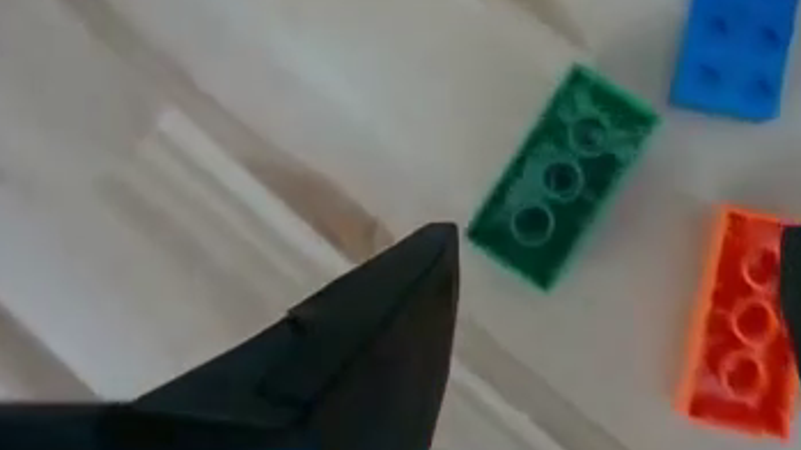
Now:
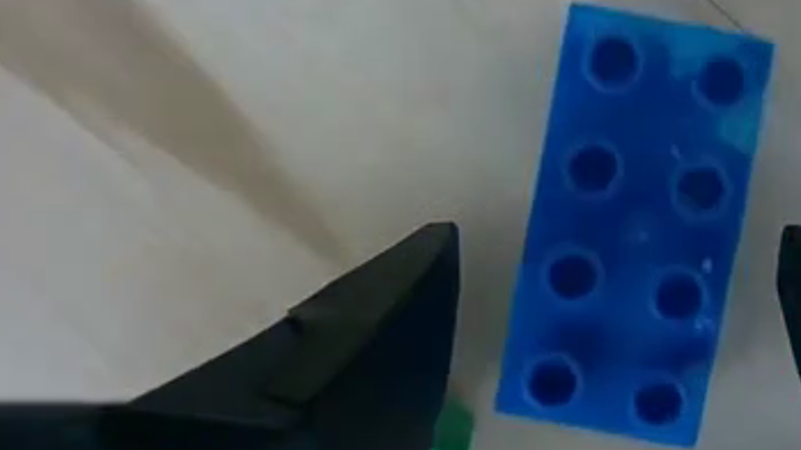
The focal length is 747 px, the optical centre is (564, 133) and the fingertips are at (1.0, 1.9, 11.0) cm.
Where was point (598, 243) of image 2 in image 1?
[730, 11]
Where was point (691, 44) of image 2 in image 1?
out of view
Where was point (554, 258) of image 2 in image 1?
[709, 17]
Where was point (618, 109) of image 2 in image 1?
out of view
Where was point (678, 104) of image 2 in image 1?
out of view
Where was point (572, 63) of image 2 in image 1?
out of view
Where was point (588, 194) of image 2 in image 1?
out of view
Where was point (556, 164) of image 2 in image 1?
out of view
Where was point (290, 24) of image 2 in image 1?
out of view
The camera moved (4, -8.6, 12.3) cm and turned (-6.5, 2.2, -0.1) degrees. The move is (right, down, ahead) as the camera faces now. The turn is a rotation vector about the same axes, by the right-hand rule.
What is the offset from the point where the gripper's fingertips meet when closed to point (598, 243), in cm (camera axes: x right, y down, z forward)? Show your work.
Same point in image 1: (730, 11)
Lens distortion: small
Without the rotation = (730, 11) rotated by (6.5, -2.2, 0.1) degrees = (704, -76)
Parallax in y = -76 − 243 = -319 px
Pixels from centre = -76 − 133 = -209 px
Depth = (focal length × move down − pixels from centre × move ahead) / parallax = (747 × (-8.6) − (-209) × 12.3) / (-319) = (-6424.2 − (-2570.7)) / (-319) = -3853.5 / (-319) = 12.1 cm
Right of the camera = (x − centre x) × depth / focal length = (598 − 564) × 12.1 / 747 = 0.6 cm
Down from the camera = (y − centre y) × depth / focal length = (243 − 133) × 12.1 / 747 = 1.8 cm
From the fingertips = (right, down, depth) − fingertips = (0.6, 1.8, 12.1) − (1.0, 1.9, 11.0) = (-0.4, -0.1, 1.1) cm
Would the fingertips close on that exact spot? maybe
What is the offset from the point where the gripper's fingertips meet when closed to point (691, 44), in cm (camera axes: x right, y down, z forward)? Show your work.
Same point in image 1: out of view, so can't triangulate
Depth ≈ 11.2 cm
Right of the camera = (x − centre x) × depth / focal length = (691 − 564) × 11.2 / 747 = 1.9 cm
Down from the camera = (y − centre y) × depth / focal length = (44 − 133) × 11.2 / 747 = -1.3 cm
From the fingertips = (right, down, depth) − fingertips = (1.9, -1.3, 11.2) − (1.0, 1.9, 11.0) = (0.9, -3.2, 0.2) cm
Would the fingertips close on that exact spot? no
